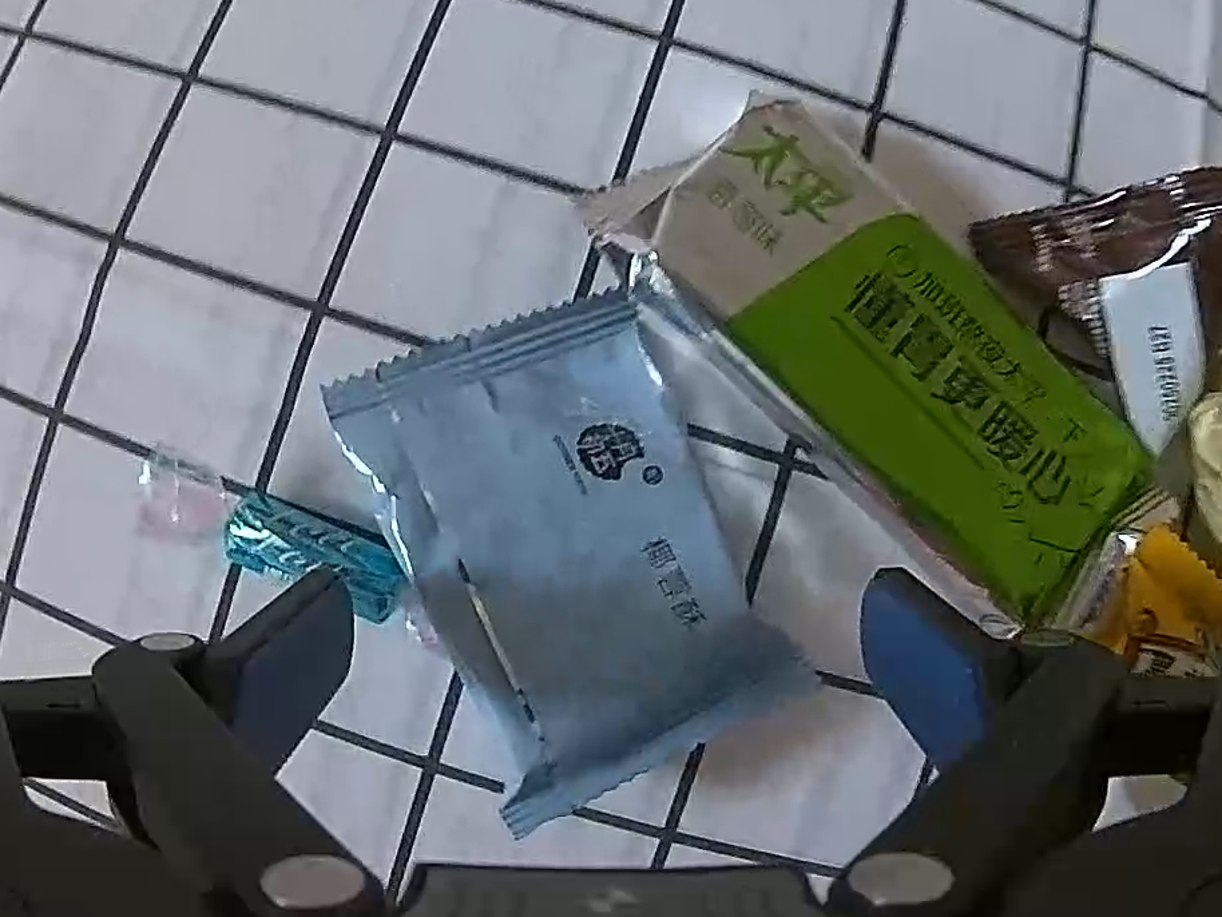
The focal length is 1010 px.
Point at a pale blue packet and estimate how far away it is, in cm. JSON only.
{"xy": [567, 528], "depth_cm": 16.6}
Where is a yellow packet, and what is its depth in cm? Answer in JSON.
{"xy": [1174, 619], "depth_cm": 16.4}
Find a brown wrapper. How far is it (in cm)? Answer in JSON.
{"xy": [1141, 273], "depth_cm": 16.7}
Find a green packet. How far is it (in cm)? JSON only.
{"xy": [901, 368], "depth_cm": 17.2}
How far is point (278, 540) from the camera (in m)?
0.17
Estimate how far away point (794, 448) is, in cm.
18.8
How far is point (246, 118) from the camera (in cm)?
19.2
